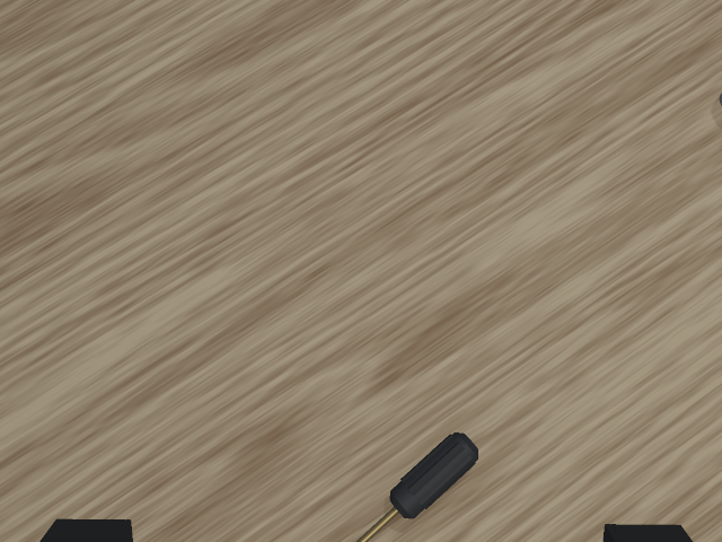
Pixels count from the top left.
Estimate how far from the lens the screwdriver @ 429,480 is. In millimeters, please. 308
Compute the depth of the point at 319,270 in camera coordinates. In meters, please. 0.339
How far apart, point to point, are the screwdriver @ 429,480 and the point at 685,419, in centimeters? 13.3
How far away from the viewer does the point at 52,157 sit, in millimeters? 344
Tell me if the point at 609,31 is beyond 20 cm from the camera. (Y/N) Y
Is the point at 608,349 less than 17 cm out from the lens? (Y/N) N
